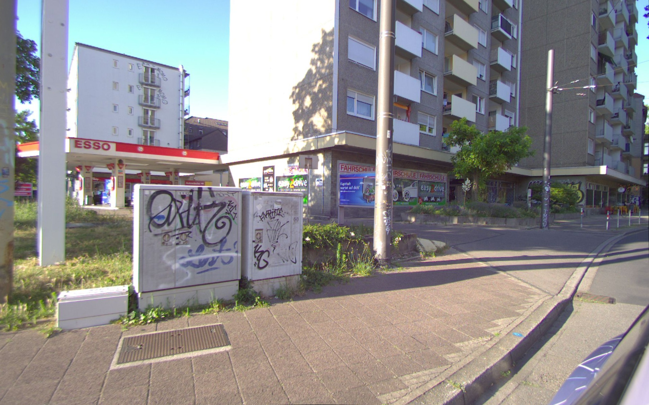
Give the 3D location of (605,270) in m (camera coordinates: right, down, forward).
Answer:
(6.22, 1.51, 7.31)

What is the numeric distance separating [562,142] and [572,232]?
68.3ft

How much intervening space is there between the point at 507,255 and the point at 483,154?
10.7 meters

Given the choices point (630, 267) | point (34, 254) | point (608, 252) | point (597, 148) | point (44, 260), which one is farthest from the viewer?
point (597, 148)

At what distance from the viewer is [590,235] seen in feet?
44.7

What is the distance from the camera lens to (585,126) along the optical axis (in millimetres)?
29330

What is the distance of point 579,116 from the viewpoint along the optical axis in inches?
1168

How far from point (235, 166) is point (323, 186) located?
35.5 feet

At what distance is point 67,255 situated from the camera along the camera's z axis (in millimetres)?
5734

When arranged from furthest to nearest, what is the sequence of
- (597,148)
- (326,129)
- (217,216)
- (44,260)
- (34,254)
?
(597,148) → (326,129) → (34,254) → (44,260) → (217,216)

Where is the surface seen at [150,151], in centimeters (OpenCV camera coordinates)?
(-1208, -323, 2387)

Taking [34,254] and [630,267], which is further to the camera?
[630,267]

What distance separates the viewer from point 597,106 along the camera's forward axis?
102ft

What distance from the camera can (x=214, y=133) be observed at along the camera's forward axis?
68.2 metres

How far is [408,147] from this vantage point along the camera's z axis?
18986 millimetres

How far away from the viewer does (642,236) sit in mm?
14024

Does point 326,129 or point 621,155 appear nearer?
point 326,129

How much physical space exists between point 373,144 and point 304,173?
4346mm

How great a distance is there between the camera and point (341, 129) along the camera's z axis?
1600cm

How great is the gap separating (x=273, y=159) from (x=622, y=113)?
126 feet

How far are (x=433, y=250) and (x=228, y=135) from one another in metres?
22.2

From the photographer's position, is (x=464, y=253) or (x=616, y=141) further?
(x=616, y=141)

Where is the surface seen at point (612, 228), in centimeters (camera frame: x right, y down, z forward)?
(1410, 141, 1617)
